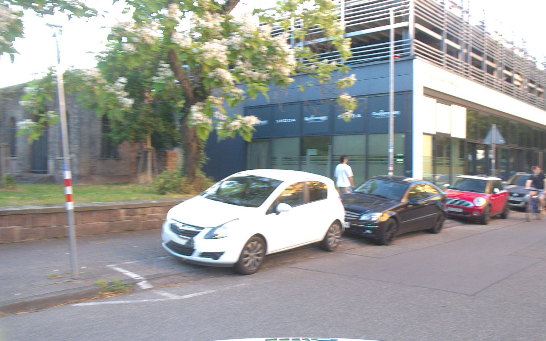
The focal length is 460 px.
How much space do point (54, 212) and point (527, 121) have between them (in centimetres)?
3053

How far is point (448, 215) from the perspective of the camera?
12.9 m

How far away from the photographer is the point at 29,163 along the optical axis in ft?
90.6

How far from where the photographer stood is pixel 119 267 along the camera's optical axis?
6860 mm

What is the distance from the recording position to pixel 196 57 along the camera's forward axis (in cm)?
639

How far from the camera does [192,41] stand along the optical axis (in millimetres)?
6570

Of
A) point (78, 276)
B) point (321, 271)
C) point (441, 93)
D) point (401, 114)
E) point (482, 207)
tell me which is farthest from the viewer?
point (441, 93)

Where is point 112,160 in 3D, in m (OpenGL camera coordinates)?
(-9.14, 0.36, -25.46)

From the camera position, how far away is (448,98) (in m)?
21.0

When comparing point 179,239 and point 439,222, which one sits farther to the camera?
point 439,222

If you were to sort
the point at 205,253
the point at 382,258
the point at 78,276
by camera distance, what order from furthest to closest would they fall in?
the point at 382,258
the point at 205,253
the point at 78,276

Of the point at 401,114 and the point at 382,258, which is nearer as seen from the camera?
the point at 382,258

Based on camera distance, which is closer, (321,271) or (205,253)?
(205,253)

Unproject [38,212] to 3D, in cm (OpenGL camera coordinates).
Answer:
(-442, -79, -848)

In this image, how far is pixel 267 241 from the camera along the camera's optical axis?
752 cm

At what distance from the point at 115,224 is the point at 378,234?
5.66 meters

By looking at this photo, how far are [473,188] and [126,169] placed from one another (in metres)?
18.7

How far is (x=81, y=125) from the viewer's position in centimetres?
2392

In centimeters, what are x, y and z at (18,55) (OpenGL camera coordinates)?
(-328, 136, -582)

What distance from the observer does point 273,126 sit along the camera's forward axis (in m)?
22.9

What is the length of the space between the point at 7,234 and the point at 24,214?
1.35 ft

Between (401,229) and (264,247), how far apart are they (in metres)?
4.79

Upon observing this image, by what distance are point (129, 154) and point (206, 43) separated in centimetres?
2108
